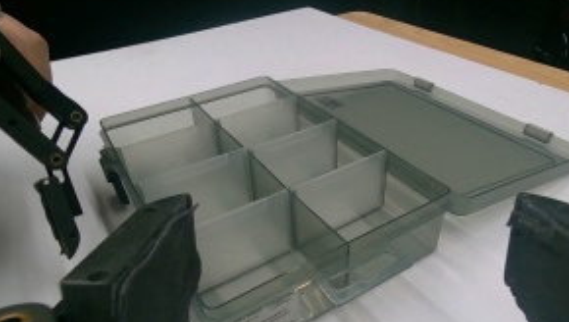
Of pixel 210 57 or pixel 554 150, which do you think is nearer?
pixel 554 150

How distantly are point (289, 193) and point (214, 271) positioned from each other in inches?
2.12

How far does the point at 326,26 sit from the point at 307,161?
1.214 feet

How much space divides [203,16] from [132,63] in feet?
1.261

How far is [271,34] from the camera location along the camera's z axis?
1.905ft

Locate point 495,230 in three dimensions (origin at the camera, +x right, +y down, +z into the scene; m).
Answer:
(0.122, 0.040, 0.236)

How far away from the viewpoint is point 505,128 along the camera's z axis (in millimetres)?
323

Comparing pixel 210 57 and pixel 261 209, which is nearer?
pixel 261 209

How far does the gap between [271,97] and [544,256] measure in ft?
0.937

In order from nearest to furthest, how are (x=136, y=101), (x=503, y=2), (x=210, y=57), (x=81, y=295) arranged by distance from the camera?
(x=81, y=295) → (x=136, y=101) → (x=210, y=57) → (x=503, y=2)

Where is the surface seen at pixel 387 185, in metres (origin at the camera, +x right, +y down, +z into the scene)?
(0.061, 0.015, 0.250)

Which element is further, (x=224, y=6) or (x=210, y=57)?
(x=224, y=6)

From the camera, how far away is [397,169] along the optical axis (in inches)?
9.34

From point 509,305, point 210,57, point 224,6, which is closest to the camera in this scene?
point 509,305

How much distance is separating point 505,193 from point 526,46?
1.613m

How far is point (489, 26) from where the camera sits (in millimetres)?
1527

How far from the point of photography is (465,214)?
0.225 m

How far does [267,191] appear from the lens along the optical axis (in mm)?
243

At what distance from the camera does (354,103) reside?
373 millimetres

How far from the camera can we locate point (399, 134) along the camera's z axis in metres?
0.327

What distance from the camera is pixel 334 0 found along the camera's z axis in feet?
3.456

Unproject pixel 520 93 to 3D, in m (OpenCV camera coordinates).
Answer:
(0.216, -0.062, 0.380)

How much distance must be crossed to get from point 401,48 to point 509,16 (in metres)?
1.283
